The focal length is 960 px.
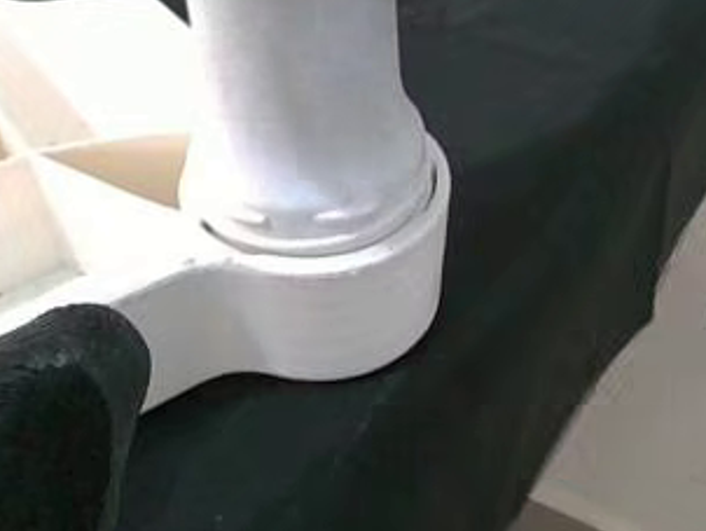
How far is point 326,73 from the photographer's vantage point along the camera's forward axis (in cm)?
18.6

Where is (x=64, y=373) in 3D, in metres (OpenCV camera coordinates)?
(-0.025, 0.009, 0.084)

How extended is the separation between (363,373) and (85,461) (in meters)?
0.15

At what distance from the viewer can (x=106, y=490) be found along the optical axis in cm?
8.8

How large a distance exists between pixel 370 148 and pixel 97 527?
0.433 feet

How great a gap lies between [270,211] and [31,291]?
70mm

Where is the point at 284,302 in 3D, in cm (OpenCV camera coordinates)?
(-1.5, 0.8, 21.5)

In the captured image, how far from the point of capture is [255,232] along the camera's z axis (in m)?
0.21

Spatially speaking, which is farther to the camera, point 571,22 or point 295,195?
point 571,22

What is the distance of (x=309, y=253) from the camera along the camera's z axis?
210 mm

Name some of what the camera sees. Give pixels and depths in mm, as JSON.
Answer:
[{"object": "socket", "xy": [314, 274], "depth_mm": 209}]

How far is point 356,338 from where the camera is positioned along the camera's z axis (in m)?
0.23

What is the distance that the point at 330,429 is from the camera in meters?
0.22

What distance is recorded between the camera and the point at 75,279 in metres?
0.23

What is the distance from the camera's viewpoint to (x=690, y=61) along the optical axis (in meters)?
0.37

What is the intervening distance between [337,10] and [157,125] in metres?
0.09

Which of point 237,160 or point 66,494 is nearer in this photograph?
point 66,494

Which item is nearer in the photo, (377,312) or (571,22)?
(377,312)
